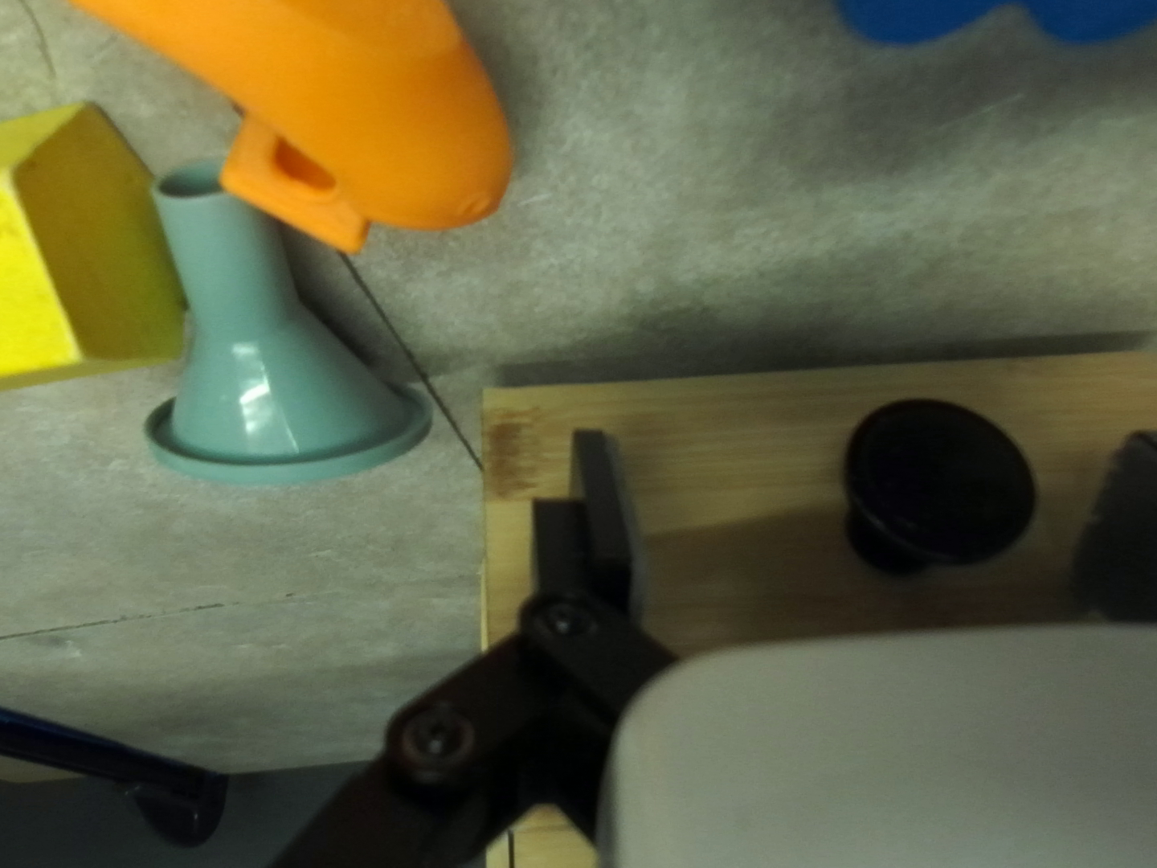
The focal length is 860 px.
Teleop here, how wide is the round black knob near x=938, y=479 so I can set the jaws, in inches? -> 1.3 in.
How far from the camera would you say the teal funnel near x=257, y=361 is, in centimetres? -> 14.4 cm.
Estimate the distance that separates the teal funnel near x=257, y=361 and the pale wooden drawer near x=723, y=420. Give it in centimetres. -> 9.4 cm.
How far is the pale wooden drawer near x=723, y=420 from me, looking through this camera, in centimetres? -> 17.7 cm.
